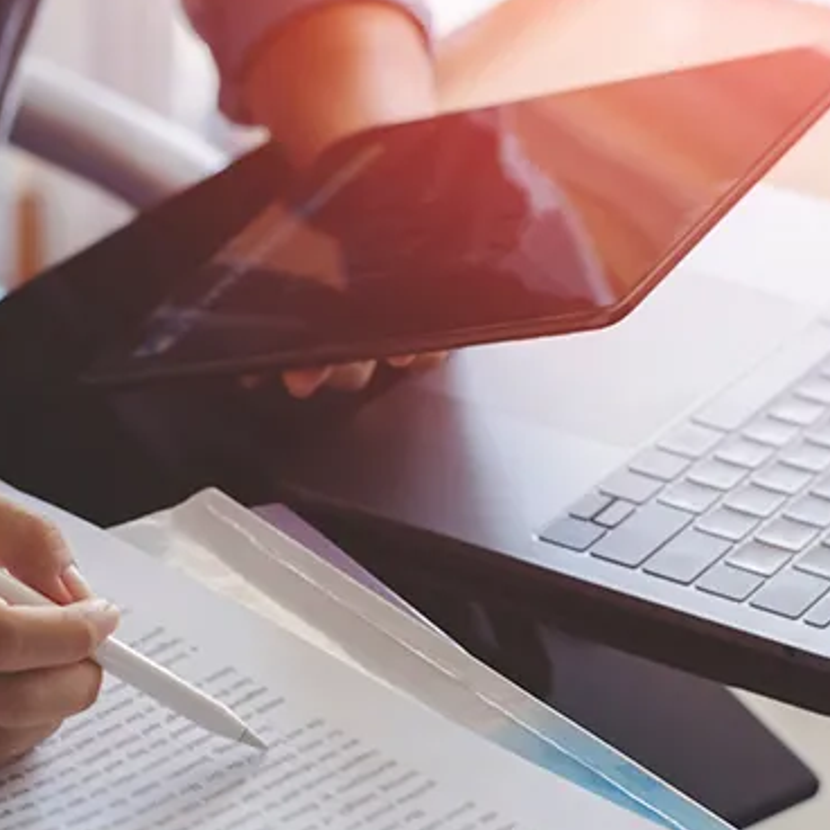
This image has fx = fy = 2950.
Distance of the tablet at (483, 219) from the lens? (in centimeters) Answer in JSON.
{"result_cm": 94.2}
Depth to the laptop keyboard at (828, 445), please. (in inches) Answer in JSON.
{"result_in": 36.5}
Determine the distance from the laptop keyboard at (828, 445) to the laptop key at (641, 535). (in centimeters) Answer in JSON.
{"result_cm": 8.7}
